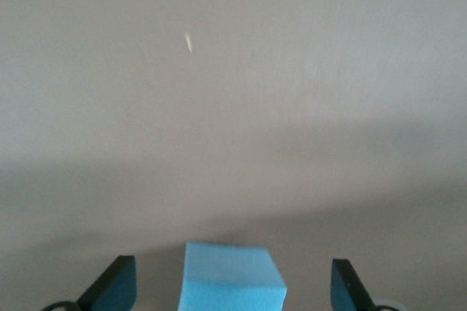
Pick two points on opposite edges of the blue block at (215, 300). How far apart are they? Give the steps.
Actual span ≈ 5.5 cm
Edge pixels: (180, 297), (282, 307)
Apparent span = √((282 − 180)² + (307 − 297)²) = 102 px
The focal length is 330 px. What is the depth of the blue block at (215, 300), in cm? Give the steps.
Distance = focal length × actual span ÷ apparent span = 330 × 5.5 ÷ 102 = 17.8 cm
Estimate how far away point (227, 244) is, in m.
0.239
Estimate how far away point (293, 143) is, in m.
0.241
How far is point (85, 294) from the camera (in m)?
0.117
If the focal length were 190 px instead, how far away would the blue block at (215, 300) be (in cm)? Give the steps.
Distance = focal length × actual span ÷ apparent span = 190 × 5.5 ÷ 102 = 10.2 cm
